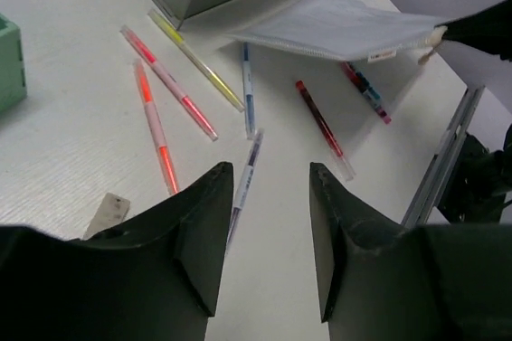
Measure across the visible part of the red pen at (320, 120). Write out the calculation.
Real size: about 14.5 cm
Endpoints: (299, 80), (351, 179)
Apparent size = sqrt((351 - 299)^2 + (179 - 80)^2) = 112 px
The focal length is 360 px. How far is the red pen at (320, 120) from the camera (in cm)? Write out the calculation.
Distance = focal length * real size / apparent size = 360 * 14.5 / 112 = 46.6 cm
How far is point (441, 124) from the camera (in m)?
0.611
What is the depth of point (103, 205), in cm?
28.3
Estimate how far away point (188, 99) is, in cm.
37.2
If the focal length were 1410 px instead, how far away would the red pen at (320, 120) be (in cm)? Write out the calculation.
Distance = focal length * real size / apparent size = 1410 * 14.5 / 112 = 182.5 cm
